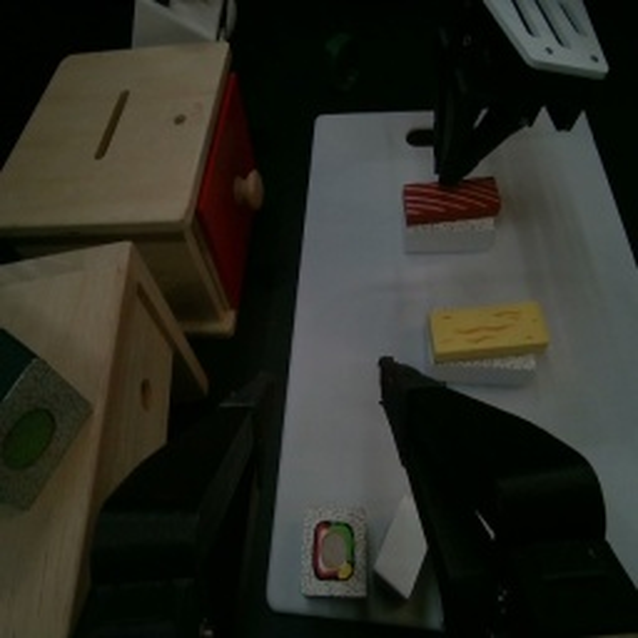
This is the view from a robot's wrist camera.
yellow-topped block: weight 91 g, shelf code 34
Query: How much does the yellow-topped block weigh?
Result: The yellow-topped block weighs 91 g.
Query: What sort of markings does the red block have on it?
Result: It has thin, pale slanting stripes.
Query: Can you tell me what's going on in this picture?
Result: Dark gripper jaws reach over a pale board holding toy food blocks, with wooden boxes to the left and another dark gripper touching a block near the top.
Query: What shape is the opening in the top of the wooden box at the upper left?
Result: A long, narrow slot
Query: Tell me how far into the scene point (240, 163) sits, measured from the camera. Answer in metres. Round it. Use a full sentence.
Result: Seen from the camera, point (240, 163) lies at a depth of 0.31 metres.
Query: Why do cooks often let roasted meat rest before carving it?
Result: Resting helps the meat hold on to its juices when it is cut.
